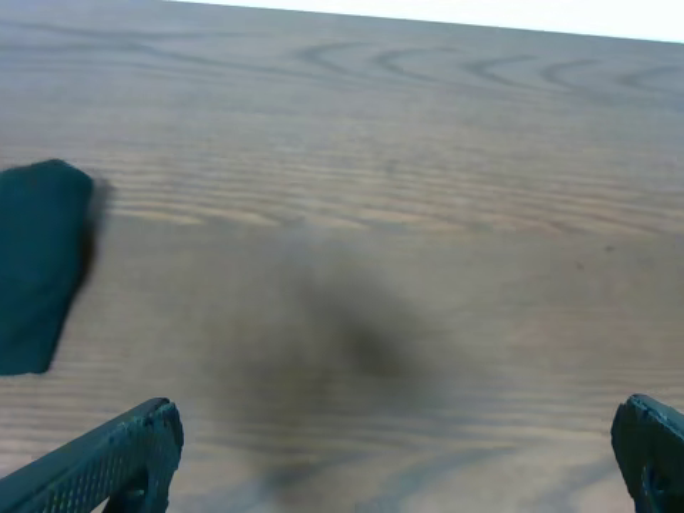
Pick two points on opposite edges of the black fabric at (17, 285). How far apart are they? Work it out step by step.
Real size ≈ 14.2 cm
Opposite edges: (17, 168), (17, 374)
Size in the image = 374 − 168 = 206 px
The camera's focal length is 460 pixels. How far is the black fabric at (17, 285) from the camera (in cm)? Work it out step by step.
Distance from the camera = focal length × real size ÷ size in the image = 460 × 14.2 ÷ 206 = 31.7 cm
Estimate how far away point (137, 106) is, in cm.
45.2
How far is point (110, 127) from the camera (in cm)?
43.2
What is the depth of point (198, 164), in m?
0.42
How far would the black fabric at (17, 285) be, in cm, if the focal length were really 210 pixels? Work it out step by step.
Distance from the camera = focal length × real size ÷ size in the image = 210 × 14.2 ÷ 206 = 14.5 cm
